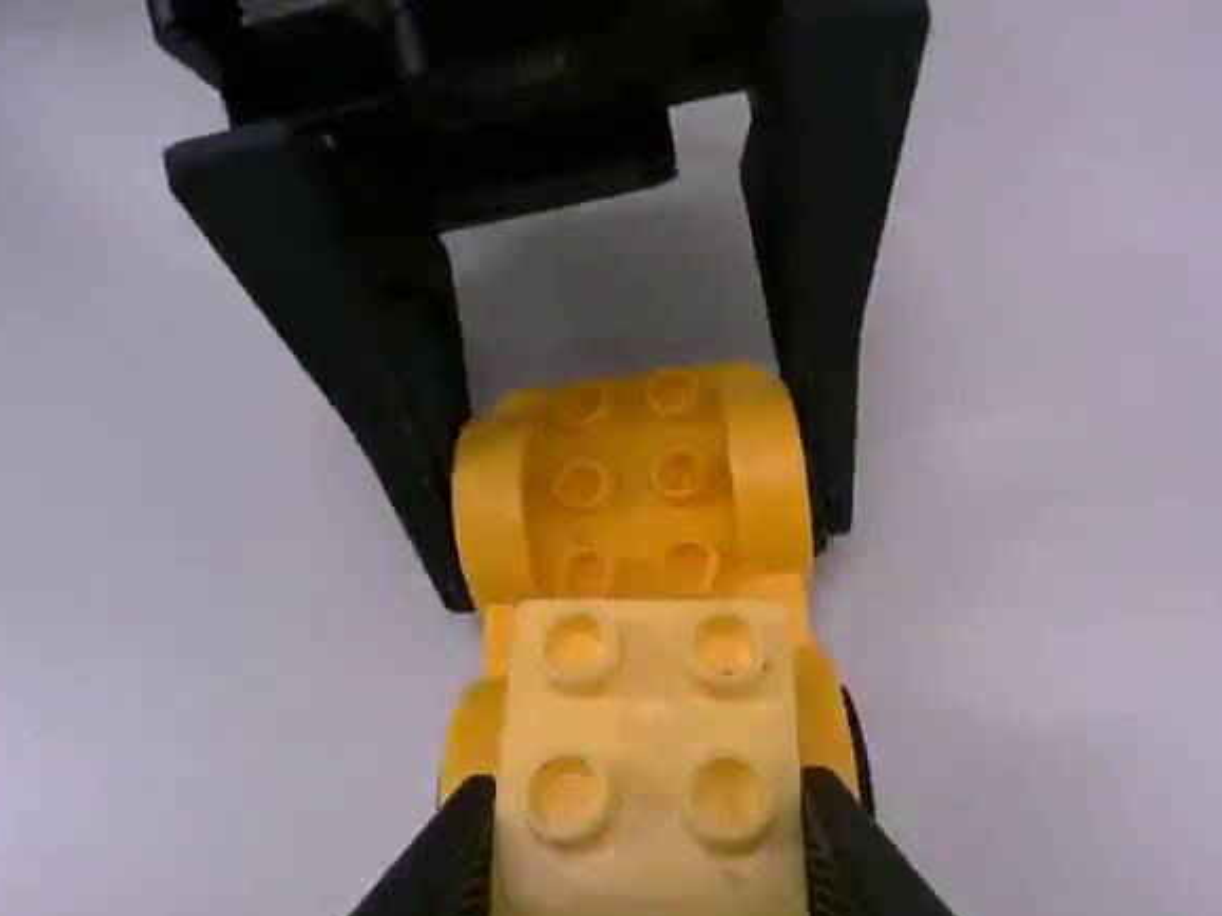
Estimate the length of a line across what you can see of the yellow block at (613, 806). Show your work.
Real size: about 3.1 cm
Edges: (499, 806), (798, 806)
Size in the image = 798 - 499 = 299 px
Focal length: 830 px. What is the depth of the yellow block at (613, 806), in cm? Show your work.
Distance = focal length * real size / size in the image = 830 * 3.1 / 299 = 8.6 cm
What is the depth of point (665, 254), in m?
0.194
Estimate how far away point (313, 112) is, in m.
0.114
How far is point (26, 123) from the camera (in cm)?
23.1
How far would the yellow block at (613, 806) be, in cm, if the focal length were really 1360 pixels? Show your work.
Distance = focal length * real size / size in the image = 1360 * 3.1 / 299 = 14.1 cm
